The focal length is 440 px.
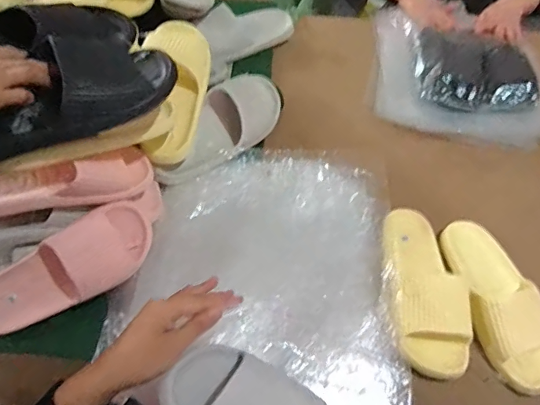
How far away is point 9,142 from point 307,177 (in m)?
0.41

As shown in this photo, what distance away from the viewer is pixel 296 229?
0.65 metres

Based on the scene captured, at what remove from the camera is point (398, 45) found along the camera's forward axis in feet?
2.93

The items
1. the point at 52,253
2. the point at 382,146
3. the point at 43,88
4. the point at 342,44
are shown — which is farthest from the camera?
the point at 342,44

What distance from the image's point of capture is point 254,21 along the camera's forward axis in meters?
0.91

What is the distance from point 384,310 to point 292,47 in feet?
1.99

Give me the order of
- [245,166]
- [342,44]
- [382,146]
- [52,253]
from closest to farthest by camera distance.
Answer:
1. [52,253]
2. [245,166]
3. [382,146]
4. [342,44]

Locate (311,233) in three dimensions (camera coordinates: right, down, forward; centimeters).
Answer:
(6.0, 4.5, 64.3)

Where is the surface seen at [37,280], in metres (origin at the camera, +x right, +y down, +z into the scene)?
(-0.295, 0.099, 0.557)

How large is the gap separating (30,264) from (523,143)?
80.5cm

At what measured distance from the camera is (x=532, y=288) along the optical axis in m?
0.59

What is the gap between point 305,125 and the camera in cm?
82.7

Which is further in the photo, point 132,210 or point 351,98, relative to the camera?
point 351,98

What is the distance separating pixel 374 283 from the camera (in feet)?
1.94

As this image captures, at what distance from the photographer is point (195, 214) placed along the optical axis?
2.111ft

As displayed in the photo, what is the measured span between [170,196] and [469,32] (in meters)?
0.71

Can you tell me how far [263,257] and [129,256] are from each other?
0.18m

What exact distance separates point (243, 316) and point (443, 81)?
0.55 m

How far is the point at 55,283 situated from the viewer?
560 millimetres

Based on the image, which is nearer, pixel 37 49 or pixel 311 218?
pixel 37 49

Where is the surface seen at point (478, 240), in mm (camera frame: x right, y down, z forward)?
(303, 55, 649)

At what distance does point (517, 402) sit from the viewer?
54.1cm

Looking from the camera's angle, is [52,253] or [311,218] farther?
[311,218]
